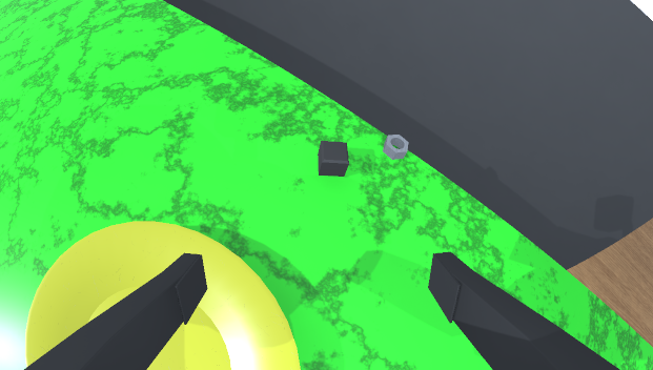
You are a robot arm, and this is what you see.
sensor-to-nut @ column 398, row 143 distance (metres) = 0.261
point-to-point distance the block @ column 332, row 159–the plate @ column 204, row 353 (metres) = 0.157
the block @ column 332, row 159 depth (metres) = 0.219
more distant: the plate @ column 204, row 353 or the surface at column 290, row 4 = surface at column 290, row 4
